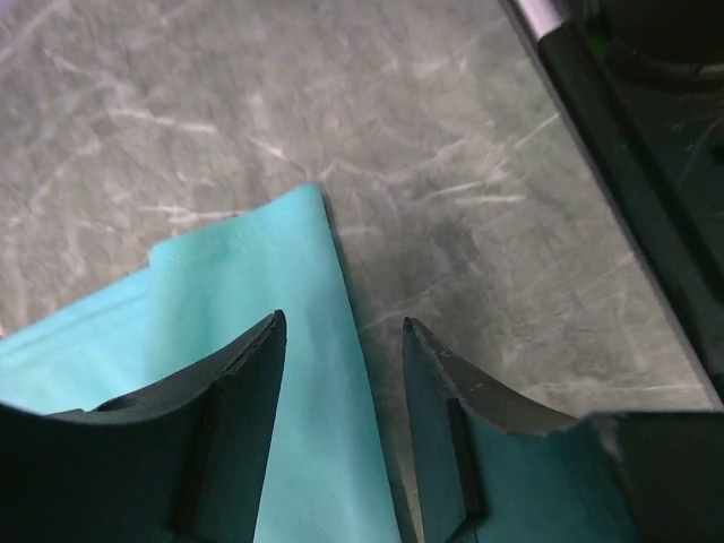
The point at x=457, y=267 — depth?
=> 164 millimeters
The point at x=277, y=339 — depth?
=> 135 millimeters
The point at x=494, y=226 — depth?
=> 161 millimeters
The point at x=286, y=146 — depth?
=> 201 millimeters
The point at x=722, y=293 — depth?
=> 130 millimeters
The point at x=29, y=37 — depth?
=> 297 millimeters
